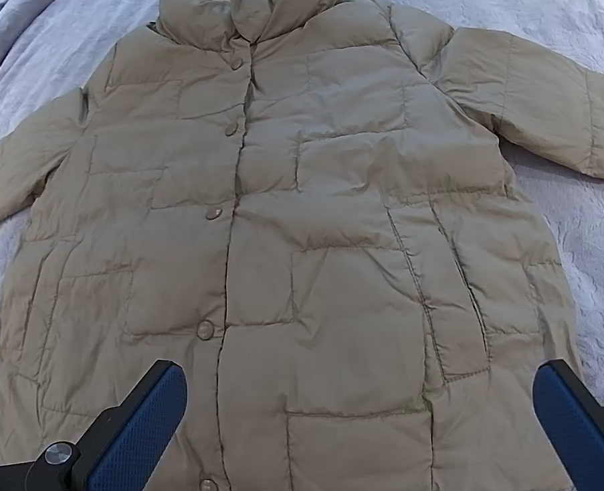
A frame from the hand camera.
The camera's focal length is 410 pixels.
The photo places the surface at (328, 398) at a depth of 10.7 inches.
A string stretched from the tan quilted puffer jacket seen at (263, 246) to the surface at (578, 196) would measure 11.7 inches.
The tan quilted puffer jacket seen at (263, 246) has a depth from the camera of 13.1 inches.
